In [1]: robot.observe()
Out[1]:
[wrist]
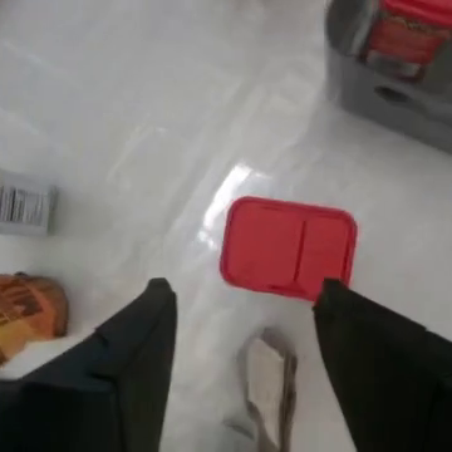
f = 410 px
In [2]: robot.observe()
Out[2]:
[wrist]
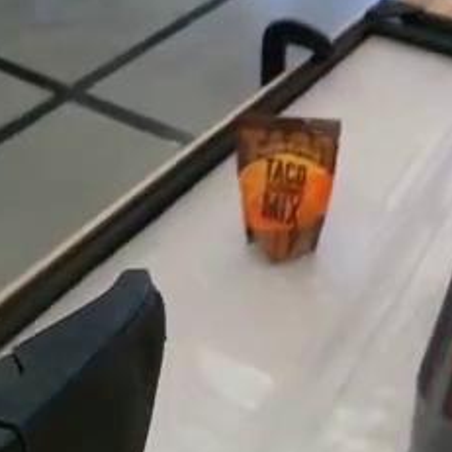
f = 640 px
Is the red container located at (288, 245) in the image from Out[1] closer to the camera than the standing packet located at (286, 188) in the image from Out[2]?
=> yes
